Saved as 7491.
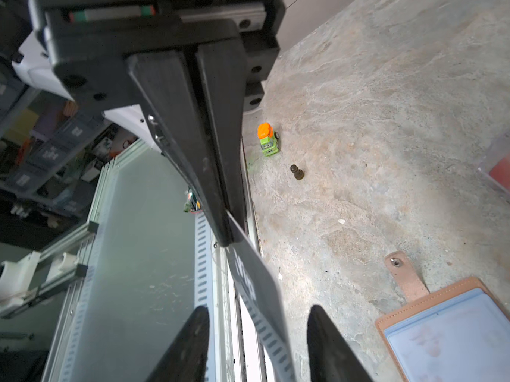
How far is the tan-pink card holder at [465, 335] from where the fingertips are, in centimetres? 24.8cm
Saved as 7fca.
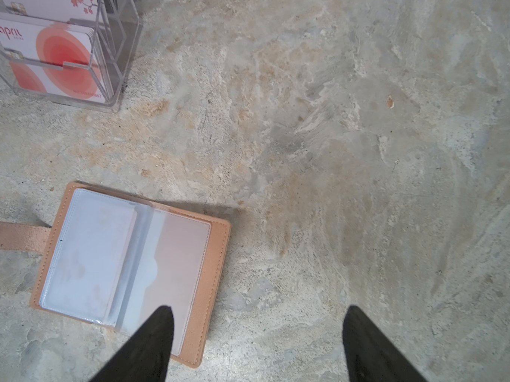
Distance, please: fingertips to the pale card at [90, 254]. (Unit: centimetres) 19.2cm
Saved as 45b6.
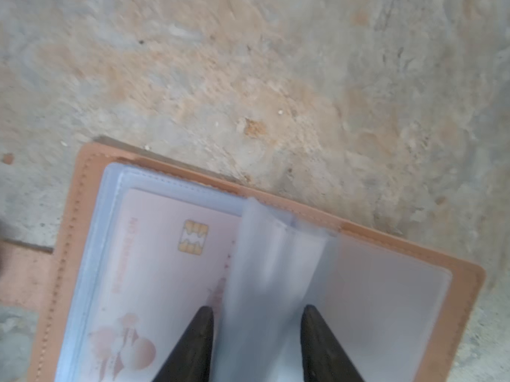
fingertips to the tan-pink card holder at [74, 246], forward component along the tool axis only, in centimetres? 1.1cm
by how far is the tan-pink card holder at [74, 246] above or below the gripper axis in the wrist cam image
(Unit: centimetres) up 2.2cm
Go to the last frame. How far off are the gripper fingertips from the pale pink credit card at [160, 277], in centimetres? 4.1cm
